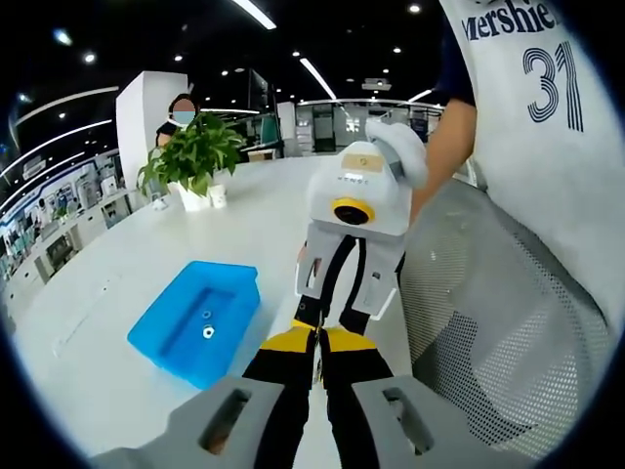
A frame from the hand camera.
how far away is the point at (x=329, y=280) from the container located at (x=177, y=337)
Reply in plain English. The Euclidean distance from the container located at (x=177, y=337) to the point at (x=329, y=280) measures 22.3 cm.
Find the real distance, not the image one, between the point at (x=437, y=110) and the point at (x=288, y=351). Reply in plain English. The estimated distance from the point at (x=288, y=351) to the point at (x=437, y=110) is 660.3 cm.
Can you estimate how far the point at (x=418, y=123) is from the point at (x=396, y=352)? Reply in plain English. In the real scene, the point at (x=396, y=352) and the point at (x=418, y=123) are separated by 616.6 cm, point to point.
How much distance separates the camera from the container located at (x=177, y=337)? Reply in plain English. The container located at (x=177, y=337) sits 20.5 cm from the camera.
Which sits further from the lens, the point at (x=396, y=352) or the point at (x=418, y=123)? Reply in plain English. In this photo, of the point at (x=418, y=123) and the point at (x=396, y=352), the more distant one is the point at (x=418, y=123).
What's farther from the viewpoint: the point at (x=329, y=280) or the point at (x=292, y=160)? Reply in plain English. Checking the point at (x=329, y=280) against the point at (x=292, y=160), the farther from the camera turns out to be the point at (x=292, y=160).
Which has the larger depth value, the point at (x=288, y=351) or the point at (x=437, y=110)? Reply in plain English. Given the point at (x=288, y=351) and the point at (x=437, y=110), the farther one from the lens is the point at (x=437, y=110).
